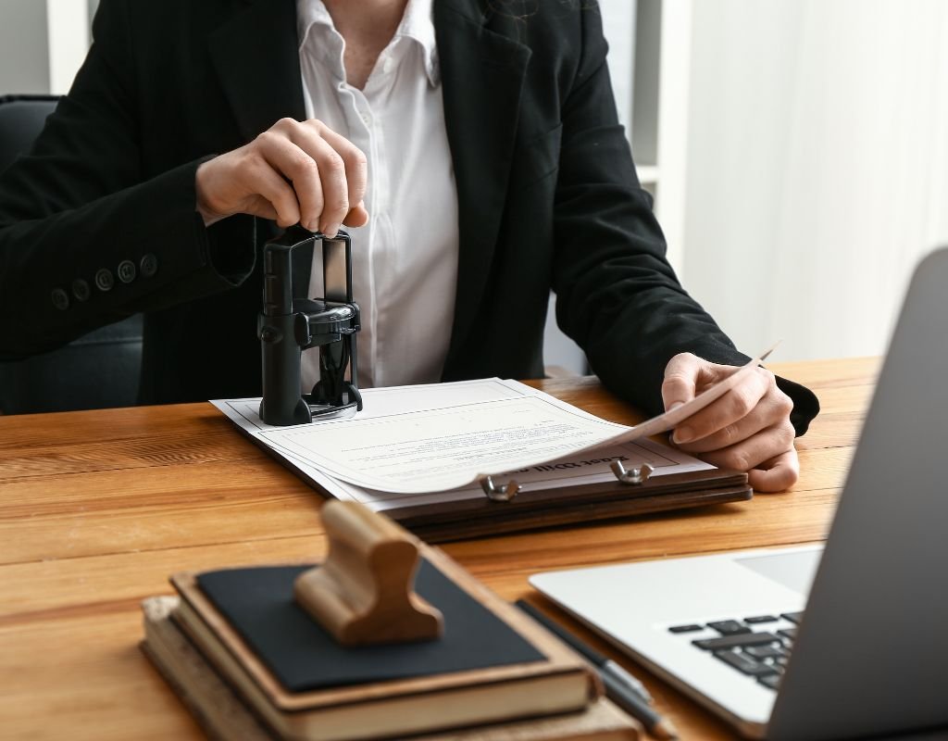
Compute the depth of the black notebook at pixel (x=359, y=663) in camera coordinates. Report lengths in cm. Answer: The camera is 75.5 cm from the black notebook at pixel (x=359, y=663).
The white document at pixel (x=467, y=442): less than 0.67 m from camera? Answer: no
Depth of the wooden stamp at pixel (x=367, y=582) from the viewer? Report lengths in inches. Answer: The camera is 30.6 in from the wooden stamp at pixel (x=367, y=582).
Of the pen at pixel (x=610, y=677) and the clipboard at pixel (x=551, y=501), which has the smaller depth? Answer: The closer one is the pen.
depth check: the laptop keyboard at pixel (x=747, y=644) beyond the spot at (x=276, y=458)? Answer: no
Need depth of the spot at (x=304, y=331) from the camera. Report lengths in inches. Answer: The camera is 50.4 in from the spot at (x=304, y=331).
